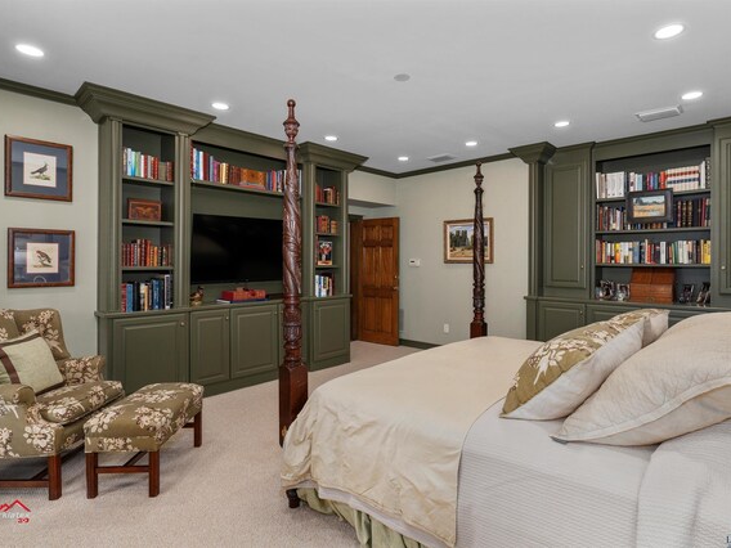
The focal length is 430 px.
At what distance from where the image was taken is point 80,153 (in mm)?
3637

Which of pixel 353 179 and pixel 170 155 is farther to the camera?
pixel 353 179

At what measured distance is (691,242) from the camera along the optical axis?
4213mm

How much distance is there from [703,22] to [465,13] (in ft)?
4.45

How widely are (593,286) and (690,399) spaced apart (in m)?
3.88

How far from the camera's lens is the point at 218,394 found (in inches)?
167

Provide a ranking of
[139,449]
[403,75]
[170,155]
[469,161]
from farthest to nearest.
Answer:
[469,161]
[170,155]
[403,75]
[139,449]

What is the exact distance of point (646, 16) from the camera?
91.7 inches

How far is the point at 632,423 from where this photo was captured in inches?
52.0

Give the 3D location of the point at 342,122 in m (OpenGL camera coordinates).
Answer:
(-0.22, 1.47, -4.18)

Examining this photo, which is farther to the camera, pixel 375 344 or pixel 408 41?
pixel 375 344

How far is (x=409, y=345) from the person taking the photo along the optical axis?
651cm

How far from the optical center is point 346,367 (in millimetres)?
5329

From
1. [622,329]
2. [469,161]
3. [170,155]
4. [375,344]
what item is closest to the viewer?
[622,329]

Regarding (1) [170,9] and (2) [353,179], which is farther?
(2) [353,179]

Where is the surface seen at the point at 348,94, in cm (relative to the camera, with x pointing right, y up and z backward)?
(-14, 144, -345)

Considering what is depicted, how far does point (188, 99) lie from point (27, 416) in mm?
2591

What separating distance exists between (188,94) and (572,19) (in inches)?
111

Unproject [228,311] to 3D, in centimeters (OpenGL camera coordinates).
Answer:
(-138, -38, -434)

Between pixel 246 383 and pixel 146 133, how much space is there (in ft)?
8.69

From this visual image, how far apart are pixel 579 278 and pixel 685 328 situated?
3.20m

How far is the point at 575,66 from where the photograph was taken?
2923mm

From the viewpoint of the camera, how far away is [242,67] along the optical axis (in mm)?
2995
